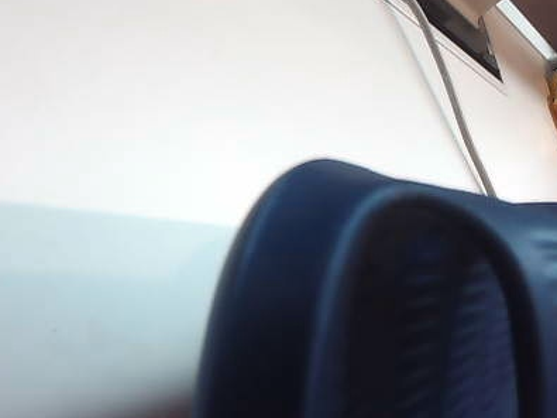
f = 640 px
A straight line from the surface at (17, 308) to the surface at (327, 48) would be 26.7 cm long.
The distance between the camera and the surface at (144, 259) comes out to 22.3 cm.
The depth at the surface at (522, 81) is 80.0 cm.
Seen from the camera, the surface at (327, 48) lies at a depth of 39.4 cm.
Measured from the camera, the surface at (313, 76) is 36.7 cm away.
The surface at (17, 308) appears at a camera distance of 18.2 cm.
Between the surface at (522, 285) and the surface at (178, 309), the greater distance from the camera belongs to the surface at (178, 309).
